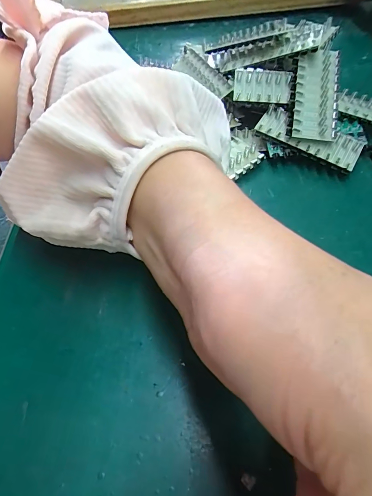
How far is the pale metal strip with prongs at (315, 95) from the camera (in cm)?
24.4
